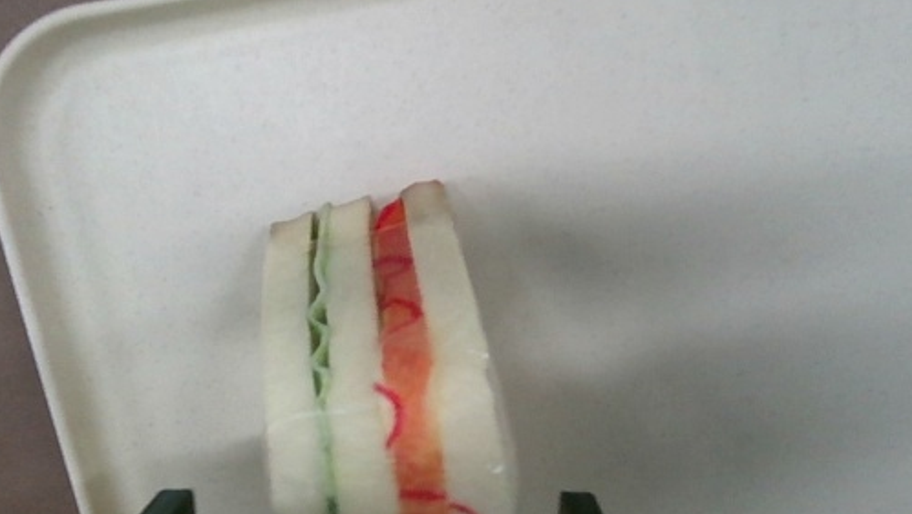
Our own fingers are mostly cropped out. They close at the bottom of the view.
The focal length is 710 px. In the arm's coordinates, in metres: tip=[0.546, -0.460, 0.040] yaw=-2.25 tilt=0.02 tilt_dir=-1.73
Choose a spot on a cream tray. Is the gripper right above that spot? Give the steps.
Cream tray: at (722, 163)
Spot straight below the gripper: (381, 509)
Gap right in the image ≈ 0.091 m
Gap up in the image ≈ 0.078 m
Image right, in the arm's axes = (cos(yaw), sin(yaw)) = (cos(-2.25), sin(-2.25)) = (-0.628, -0.778)
Image up, in the arm's axes = (-sin(yaw), cos(yaw)) = (0.778, -0.628)
Move = gap right × image right + gap up × image up = 0.091 × (-0.628, -0.778) + 0.078 × (0.778, -0.628) = (0.004, -0.120) m
Goal = tip + move = (0.546, -0.460) + (0.004, -0.120) = (0.550, -0.580) m
Distance to move = √(0.004² + (-0.120)²) = 0.120 m
Lined up (within 0.02 m)? 0.120 ≥ 0.02, so no
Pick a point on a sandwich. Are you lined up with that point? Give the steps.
Sandwich: at (384, 419)
Spot straight below the gripper: (381, 509)
Gap right in the image ≈ 0.003 m
Gap up in the image ≈ 0.028 m
Image right, in the arm's axes = (cos(yaw), sin(yaw)) = (cos(-2.25), sin(-2.25)) = (-0.628, -0.778)
Image up, in the arm's axes = (-sin(yaw), cos(yaw)) = (0.778, -0.628)
Move = gap right × image right + gap up × image up = 0.003 × (-0.628, -0.778) + 0.028 × (0.778, -0.628) = (0.020, -0.020) m
Goal = tip + move = (0.546, -0.460) + (0.020, -0.020) = (0.566, -0.480) m
Distance to move = √(0.020² + (-0.020)²) = 0.028 m
Lined up (within 0.02 m)? 0.028 ≥ 0.02, so no
